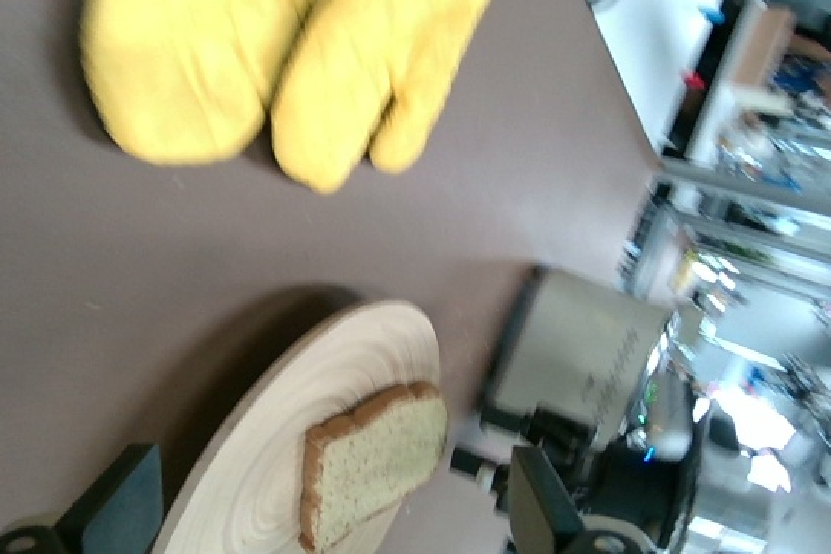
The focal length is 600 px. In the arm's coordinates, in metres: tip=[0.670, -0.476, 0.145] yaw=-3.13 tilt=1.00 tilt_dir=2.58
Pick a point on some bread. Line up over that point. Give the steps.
Bread: at (375, 452)
Going straight down, the gripper lands at: (57, 295)
Error right in the image: about 0.171 m
Error up in the image: about -0.240 m
Image right, in the arm's axes = (cos(yaw), sin(yaw)) = (cos(-3.13), sin(-3.13)) = (-1.000, -0.012)
Image up, in the arm's axes = (-sin(yaw), cos(yaw)) = (0.012, -1.000)
Move = error right * image right + error up * image up = 0.171 * (-1.000, -0.012) + (-0.240) * (0.012, -1.000) = (-0.174, 0.238) m
Goal = tip + move = (0.670, -0.476) + (-0.174, 0.238) = (0.496, -0.238) m
Length of the move = sqrt((-0.174)^2 + 0.238^2) = 0.295 m
Lined up before moving (within 0.02 m)? 0.295 >= 0.02, so no
